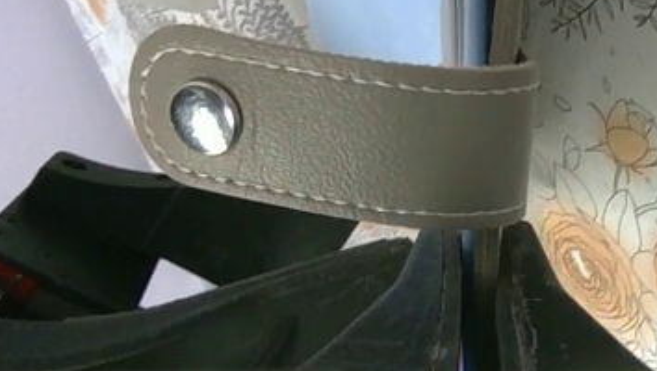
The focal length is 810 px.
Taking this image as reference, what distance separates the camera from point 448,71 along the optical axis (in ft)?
0.31

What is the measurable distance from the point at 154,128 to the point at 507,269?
0.05 m

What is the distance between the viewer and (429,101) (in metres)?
0.10

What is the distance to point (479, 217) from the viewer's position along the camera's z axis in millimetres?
101

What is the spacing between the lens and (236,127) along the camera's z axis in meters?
0.10

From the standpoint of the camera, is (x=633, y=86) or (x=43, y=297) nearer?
(x=633, y=86)

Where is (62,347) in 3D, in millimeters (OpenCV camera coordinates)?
(-56, 35, 192)

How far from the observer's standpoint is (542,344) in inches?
3.36

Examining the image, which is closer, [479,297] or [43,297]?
[479,297]

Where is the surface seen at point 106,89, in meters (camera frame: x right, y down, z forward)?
(-0.199, -0.090, 0.791)

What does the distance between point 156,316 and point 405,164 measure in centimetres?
11.5

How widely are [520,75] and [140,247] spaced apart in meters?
0.22

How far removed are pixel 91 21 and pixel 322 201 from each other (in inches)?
23.97

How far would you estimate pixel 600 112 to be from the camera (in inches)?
7.00

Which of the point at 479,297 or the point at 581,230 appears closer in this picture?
the point at 479,297

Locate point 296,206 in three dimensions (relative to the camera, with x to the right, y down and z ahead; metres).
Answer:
(-0.004, 0.003, 0.105)

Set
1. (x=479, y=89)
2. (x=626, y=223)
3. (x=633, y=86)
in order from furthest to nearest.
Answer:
(x=626, y=223) > (x=633, y=86) > (x=479, y=89)

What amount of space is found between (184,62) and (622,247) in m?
0.14

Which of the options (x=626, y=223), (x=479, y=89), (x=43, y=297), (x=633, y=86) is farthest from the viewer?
(x=43, y=297)

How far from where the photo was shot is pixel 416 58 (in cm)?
19.9

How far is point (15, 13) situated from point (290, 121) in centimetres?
72.2

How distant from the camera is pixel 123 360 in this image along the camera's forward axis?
0.621 feet

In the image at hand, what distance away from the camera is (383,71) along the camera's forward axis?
95 millimetres
